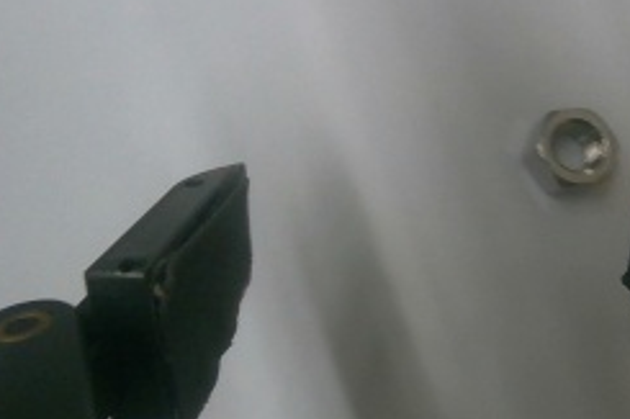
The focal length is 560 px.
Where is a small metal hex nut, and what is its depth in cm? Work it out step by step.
Pixel: (572, 142)
Edges: (541, 122), (597, 178)
Apparent size = √((597 - 541)² + (178 - 122)²) = 79 px
True size ≈ 2.0 cm
Distance from the camera = focal length × true size / apparent size = 560 × 2.0 / 79 = 14.2 cm
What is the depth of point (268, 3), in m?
0.16
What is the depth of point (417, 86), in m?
0.16
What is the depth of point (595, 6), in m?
0.17
